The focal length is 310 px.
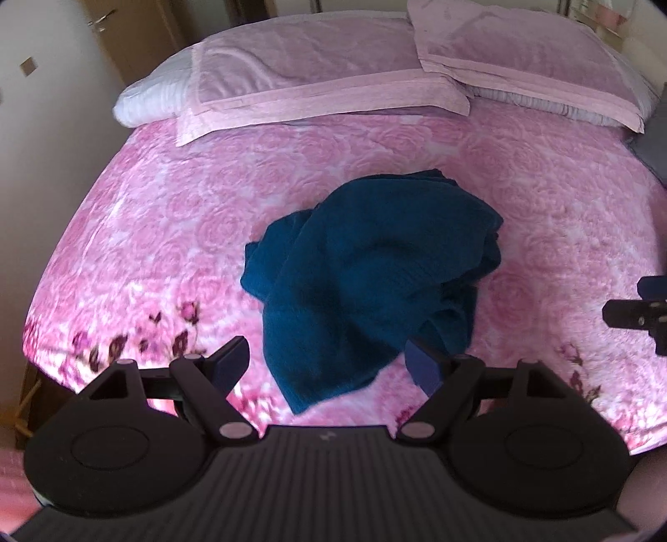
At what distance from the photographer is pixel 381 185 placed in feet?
1.509

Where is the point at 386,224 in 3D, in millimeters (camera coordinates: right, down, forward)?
(82, -64, 425)

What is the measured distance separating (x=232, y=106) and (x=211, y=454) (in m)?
0.784

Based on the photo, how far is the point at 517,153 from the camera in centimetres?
57.9

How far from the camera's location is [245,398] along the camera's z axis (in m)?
0.396

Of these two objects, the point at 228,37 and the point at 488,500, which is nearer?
the point at 488,500

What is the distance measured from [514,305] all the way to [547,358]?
9.9 centimetres

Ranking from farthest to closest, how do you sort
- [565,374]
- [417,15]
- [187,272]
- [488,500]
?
[417,15], [187,272], [565,374], [488,500]

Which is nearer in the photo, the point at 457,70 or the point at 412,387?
the point at 412,387

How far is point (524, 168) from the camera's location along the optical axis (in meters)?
0.555

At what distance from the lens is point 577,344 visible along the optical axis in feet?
1.179

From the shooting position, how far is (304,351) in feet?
1.181

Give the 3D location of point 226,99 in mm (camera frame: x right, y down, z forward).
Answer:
(-248, -423, 658)

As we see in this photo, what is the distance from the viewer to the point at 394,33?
0.633 m

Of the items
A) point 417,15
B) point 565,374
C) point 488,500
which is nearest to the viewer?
point 488,500

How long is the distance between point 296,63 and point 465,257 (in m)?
0.617

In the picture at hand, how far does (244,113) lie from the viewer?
68.1 centimetres

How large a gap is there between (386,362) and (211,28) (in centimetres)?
336.0

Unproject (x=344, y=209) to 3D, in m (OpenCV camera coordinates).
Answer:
(0.025, -0.089, 0.451)

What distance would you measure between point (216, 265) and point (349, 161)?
0.336m

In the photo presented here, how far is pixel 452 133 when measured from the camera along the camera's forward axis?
628 millimetres

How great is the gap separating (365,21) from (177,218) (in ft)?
2.433

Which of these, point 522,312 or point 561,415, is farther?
point 522,312
